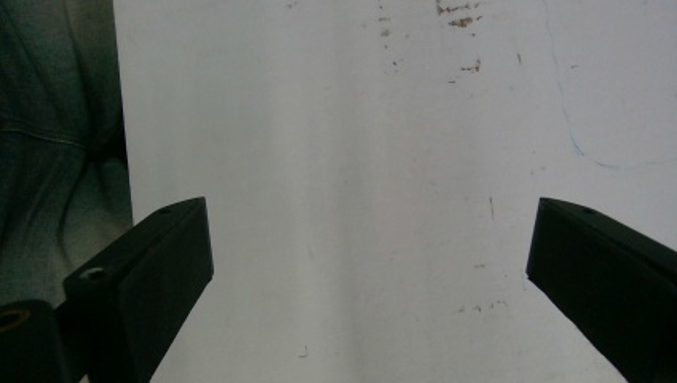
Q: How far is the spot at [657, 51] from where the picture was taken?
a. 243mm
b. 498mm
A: a
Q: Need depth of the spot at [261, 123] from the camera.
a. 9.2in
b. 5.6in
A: a
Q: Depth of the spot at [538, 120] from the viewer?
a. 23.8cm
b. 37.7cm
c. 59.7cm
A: a
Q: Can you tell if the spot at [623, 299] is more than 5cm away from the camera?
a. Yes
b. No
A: a
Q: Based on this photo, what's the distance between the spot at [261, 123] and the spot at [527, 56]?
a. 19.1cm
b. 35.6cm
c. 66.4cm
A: a
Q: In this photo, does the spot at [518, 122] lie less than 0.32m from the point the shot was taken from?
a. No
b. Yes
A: b
